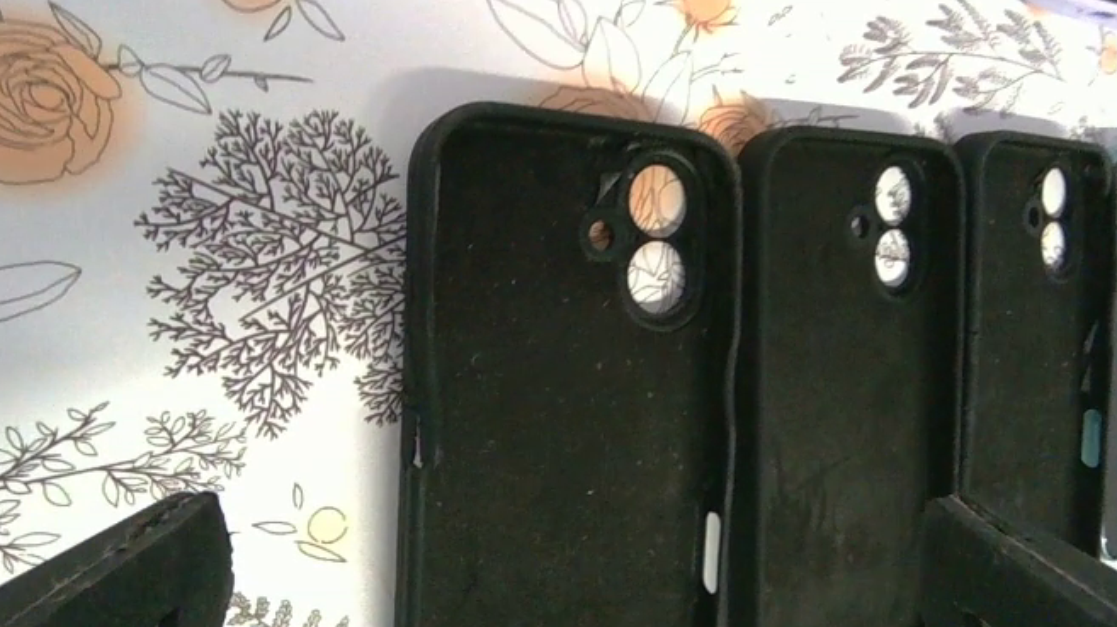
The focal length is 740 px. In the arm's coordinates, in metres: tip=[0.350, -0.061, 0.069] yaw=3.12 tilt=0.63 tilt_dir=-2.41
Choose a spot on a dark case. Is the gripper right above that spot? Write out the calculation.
Dark case: pixel (570, 396)
Going straight down, the gripper lands at: (452, 446)
Error right in the image ≈ 0.029 m
Error up in the image ≈ 0.006 m
Image right, in the arm's axes = (cos(yaw), sin(yaw)) = (cos(3.12), sin(3.12)) = (-1.000, 0.022)
Image up, in the arm's axes = (-sin(yaw), cos(yaw)) = (-0.022, -1.000)
Move = error right × image right + error up × image up = 0.029 × (-1.000, 0.022) + 0.006 × (-0.022, -1.000) = (-0.029, -0.005) m
New position = tip + move = (0.350, -0.061) + (-0.029, -0.005) = (0.321, -0.066) m
Length of the move = √((-0.029)² + (-0.005)²) = 0.029 m
Lined up (within 0.02 m)? 0.029 ≥ 0.02, so no
